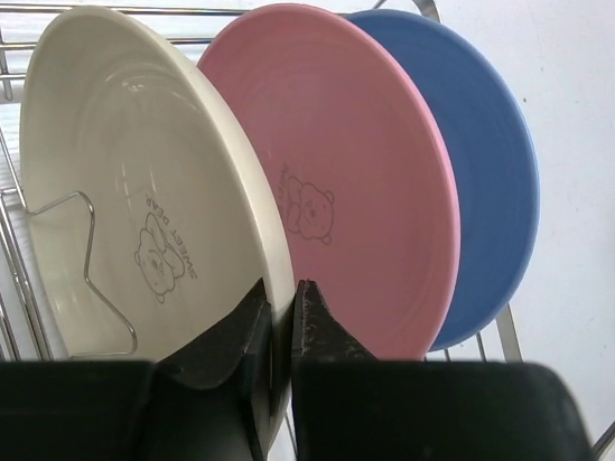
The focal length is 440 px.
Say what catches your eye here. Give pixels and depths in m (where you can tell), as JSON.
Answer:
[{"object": "pink plate", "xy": [356, 158], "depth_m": 0.197}, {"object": "wire divider", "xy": [87, 253]}, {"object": "cream plate", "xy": [121, 158], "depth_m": 0.195}, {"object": "blue plate", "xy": [496, 169], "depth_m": 0.206}]

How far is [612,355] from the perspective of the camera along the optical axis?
64.8 cm

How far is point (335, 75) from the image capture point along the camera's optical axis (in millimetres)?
188

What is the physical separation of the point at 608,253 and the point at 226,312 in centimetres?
70.5

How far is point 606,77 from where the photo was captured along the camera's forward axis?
28.67 inches

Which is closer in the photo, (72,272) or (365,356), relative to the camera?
(365,356)

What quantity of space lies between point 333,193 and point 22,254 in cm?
18.9

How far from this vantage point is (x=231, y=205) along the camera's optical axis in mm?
157

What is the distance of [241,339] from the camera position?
92mm

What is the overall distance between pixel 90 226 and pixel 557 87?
65.6 cm

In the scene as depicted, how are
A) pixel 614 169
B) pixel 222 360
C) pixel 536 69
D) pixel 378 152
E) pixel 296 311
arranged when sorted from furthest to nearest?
1. pixel 614 169
2. pixel 536 69
3. pixel 378 152
4. pixel 296 311
5. pixel 222 360

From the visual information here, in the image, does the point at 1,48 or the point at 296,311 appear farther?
the point at 1,48

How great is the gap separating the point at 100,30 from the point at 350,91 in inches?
3.83

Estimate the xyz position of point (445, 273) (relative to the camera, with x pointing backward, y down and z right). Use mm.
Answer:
(-166, 16, 52)

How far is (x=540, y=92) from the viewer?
606 millimetres

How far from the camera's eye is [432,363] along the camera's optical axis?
3.4cm

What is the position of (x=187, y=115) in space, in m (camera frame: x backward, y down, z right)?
(-0.158, -0.041, -0.043)

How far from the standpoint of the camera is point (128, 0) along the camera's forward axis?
0.310 m
